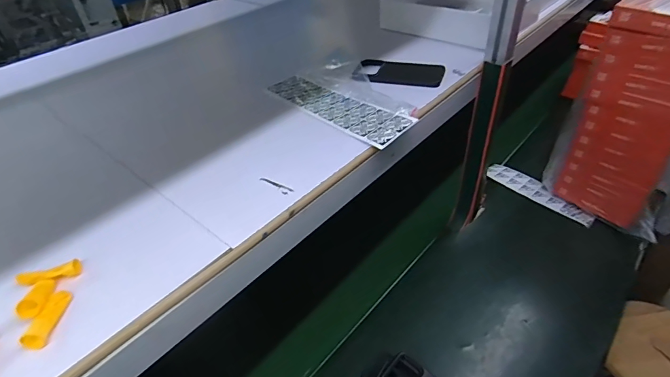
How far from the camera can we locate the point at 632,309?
1.183m

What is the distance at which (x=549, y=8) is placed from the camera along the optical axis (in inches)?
44.78

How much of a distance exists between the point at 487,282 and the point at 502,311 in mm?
85

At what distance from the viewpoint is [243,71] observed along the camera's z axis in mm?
1446

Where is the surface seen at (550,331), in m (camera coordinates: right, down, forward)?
(0.442, 0.292, 0.813)

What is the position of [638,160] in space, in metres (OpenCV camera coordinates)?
(0.726, -0.067, 0.948)

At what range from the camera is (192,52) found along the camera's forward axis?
1304 mm

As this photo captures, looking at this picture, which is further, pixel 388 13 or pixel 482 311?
pixel 388 13

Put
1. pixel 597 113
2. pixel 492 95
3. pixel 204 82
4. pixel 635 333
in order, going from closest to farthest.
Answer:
pixel 492 95 < pixel 597 113 < pixel 635 333 < pixel 204 82

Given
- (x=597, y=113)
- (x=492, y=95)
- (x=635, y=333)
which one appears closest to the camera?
(x=492, y=95)

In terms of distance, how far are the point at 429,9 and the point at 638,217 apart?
2.525 ft

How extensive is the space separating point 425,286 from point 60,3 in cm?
205.6

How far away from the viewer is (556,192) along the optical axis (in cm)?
111.0

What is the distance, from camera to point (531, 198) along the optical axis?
1.132 m

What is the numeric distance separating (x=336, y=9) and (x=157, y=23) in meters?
0.607

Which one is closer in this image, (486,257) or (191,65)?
(486,257)

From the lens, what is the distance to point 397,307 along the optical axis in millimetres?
829

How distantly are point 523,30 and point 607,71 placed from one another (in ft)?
0.774

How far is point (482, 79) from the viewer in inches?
31.22

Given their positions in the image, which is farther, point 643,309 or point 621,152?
point 643,309

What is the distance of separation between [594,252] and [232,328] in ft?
3.041

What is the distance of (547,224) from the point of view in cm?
107.4

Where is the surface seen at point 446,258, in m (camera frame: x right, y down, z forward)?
(0.261, 0.165, 0.932)
